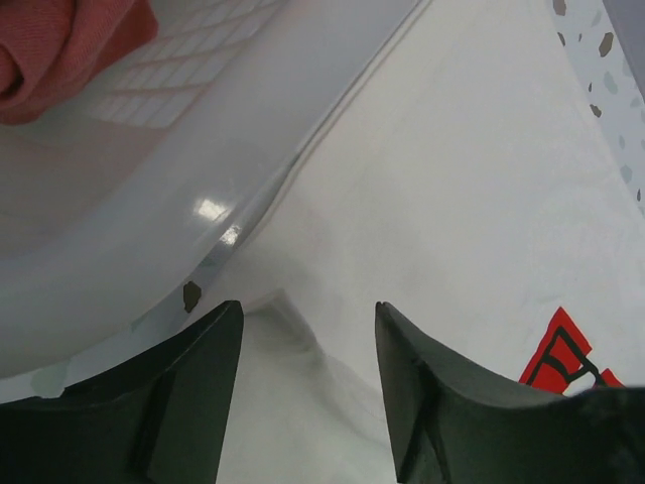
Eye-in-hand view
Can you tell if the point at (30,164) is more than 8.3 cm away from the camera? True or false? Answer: True
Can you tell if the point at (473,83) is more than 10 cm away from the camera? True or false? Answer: True
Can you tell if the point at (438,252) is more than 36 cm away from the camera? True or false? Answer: False
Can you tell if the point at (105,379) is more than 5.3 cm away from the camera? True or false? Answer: True
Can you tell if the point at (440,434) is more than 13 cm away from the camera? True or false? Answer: False
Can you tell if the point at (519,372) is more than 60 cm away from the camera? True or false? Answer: False
